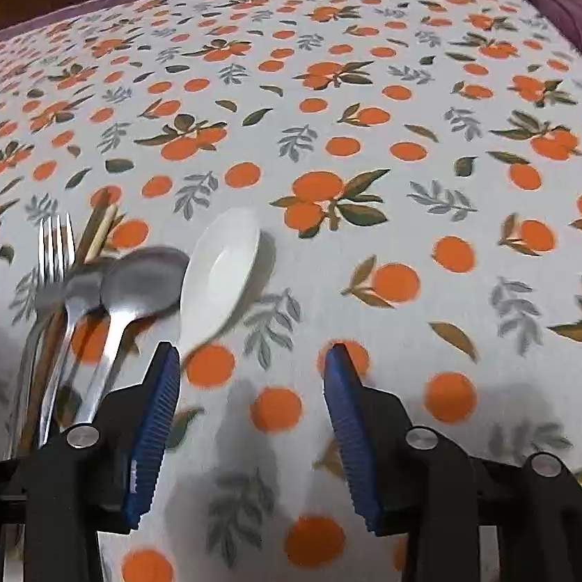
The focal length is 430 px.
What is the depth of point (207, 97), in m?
0.312
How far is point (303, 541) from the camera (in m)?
0.123
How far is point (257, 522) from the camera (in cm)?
13.0
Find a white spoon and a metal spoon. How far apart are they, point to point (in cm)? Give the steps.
White spoon: at (225, 253), depth ≈ 19.4 cm
Metal spoon: at (140, 287), depth ≈ 19.6 cm
Difference in the image plane ≈ 4.3 cm
Depth difference = 19.6 − 19.4 = 0.2 cm
Distance = √(difference in the image plane² + depth difference²) = √(4.3² + 0.2²) = 4.3 cm
